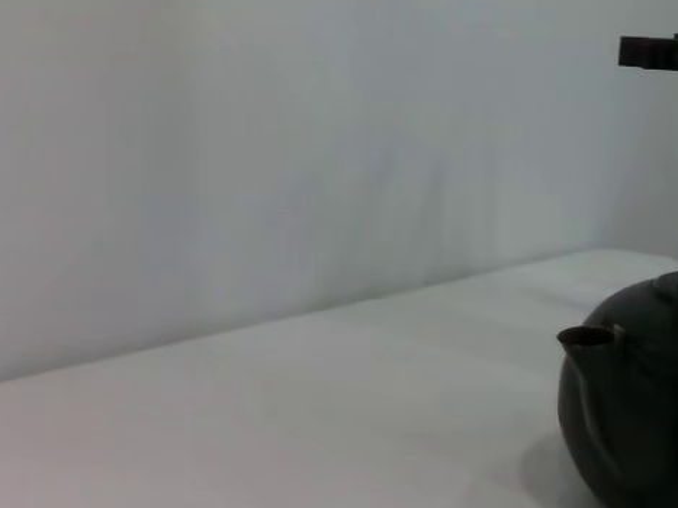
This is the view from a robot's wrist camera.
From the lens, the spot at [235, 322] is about 56.0 cm away.
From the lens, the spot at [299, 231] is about 57.9 cm away.
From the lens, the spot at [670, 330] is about 29.7 cm away.
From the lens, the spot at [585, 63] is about 74.6 cm away.
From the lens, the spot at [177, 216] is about 51.4 cm away.
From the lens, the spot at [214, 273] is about 54.1 cm away.
